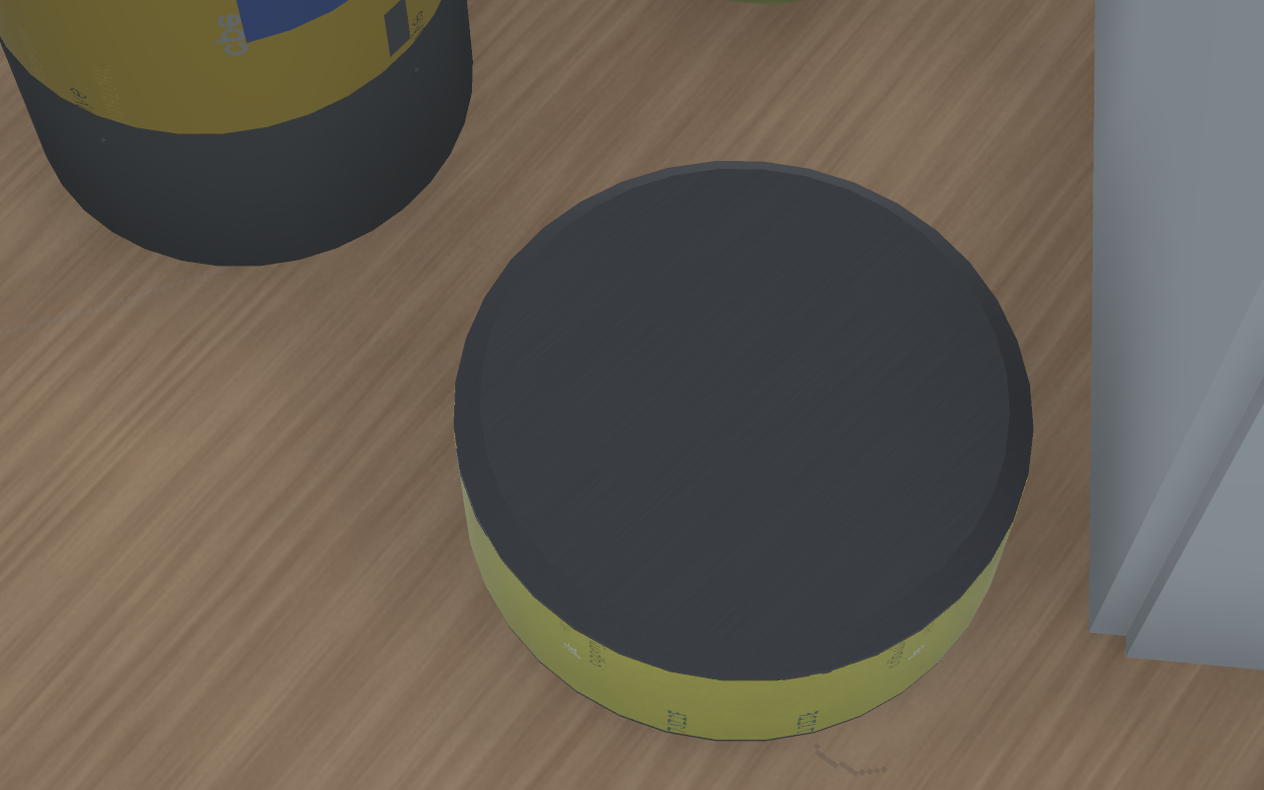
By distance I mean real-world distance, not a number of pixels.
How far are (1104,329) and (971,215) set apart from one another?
0.115 ft

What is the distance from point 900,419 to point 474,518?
63 millimetres

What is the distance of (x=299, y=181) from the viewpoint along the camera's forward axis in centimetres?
36.9

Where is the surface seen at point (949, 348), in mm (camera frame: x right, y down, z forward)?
(47, -7, 342)

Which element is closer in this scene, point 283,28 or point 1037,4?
point 283,28

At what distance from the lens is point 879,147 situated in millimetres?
400

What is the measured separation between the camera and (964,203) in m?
0.395

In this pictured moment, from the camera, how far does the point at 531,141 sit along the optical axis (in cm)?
40.0

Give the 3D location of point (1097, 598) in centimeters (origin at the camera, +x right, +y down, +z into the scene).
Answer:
(7.1, 3.1, 35.4)

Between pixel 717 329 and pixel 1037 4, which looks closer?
pixel 717 329

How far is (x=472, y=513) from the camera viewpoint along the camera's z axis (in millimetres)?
338

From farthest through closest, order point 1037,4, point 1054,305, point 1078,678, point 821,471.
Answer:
point 1037,4, point 1054,305, point 1078,678, point 821,471

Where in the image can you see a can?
(740, 447)

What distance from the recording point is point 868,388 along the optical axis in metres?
0.339

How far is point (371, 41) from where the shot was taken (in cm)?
35.0

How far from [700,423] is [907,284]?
3.9cm

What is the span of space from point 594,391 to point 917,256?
0.053m

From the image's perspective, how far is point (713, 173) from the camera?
356 mm
